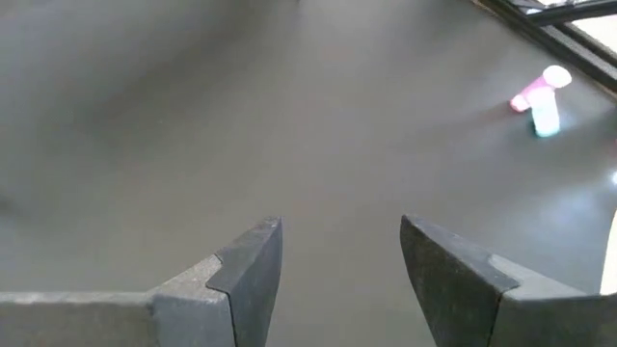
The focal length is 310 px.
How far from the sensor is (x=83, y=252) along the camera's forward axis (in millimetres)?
236

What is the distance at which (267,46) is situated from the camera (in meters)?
0.36

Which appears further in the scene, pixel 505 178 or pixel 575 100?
pixel 575 100

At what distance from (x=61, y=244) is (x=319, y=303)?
20.7 centimetres

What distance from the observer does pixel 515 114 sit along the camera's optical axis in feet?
1.37

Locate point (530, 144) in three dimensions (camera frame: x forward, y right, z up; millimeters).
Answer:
(400, 285, 42)

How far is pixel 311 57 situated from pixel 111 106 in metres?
0.22

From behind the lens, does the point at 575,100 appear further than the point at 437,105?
Yes

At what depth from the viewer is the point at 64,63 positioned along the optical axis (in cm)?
29.6

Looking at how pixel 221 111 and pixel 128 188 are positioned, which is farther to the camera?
pixel 221 111

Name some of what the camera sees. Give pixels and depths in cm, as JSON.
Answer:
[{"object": "pink bottle", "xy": [537, 93], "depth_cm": 39.3}]

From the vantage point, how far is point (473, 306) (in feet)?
0.21

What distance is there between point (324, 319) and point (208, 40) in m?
0.31

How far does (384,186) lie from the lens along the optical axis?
323mm

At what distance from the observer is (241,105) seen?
1.057 ft

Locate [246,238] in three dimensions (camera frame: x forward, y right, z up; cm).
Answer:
(8.4, -1.7, -1.7)

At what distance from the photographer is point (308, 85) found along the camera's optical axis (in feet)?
1.16

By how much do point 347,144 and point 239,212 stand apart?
134 millimetres
